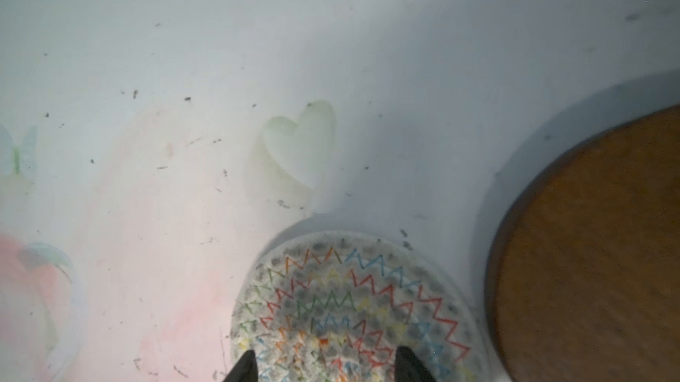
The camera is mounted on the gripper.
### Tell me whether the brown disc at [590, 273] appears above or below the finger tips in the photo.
above

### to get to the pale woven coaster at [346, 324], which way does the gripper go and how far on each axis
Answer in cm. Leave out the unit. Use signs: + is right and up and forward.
+1.0, +0.3, +1.3

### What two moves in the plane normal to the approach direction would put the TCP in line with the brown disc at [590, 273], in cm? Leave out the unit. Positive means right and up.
+8.2, +3.8

